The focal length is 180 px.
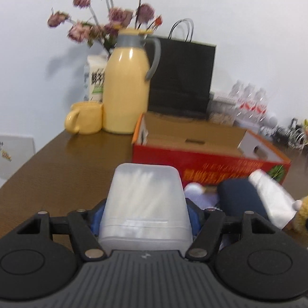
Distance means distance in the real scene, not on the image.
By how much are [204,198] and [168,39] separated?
560 mm

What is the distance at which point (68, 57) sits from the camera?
634mm

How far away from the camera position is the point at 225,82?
69.0cm

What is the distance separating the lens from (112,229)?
0.309 ft

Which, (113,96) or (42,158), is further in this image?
(113,96)

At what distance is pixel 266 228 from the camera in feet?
0.24

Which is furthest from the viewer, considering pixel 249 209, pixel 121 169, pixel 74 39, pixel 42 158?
pixel 74 39

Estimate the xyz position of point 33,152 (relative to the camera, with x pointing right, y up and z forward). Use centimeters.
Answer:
(-67.2, 1.1, 82.3)

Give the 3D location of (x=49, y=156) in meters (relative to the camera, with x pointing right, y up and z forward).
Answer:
(-0.233, -0.004, 0.349)

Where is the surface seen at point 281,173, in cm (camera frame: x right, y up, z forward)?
(27.0, -3.8, 30.0)

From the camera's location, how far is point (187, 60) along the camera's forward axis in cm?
56.1

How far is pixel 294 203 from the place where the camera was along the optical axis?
231mm

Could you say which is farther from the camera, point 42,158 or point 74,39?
point 74,39

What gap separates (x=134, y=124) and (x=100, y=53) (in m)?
0.40

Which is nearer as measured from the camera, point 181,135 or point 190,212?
point 190,212

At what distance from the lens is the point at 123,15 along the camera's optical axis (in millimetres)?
404

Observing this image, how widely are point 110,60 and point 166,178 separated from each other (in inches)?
17.26

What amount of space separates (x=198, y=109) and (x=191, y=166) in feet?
1.31

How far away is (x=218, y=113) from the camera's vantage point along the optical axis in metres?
0.63

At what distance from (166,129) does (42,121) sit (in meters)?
0.66

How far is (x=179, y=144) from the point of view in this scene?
0.49 metres

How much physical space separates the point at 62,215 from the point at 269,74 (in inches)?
37.16

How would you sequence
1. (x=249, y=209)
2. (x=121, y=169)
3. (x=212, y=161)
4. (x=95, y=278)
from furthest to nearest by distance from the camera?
(x=212, y=161)
(x=249, y=209)
(x=121, y=169)
(x=95, y=278)
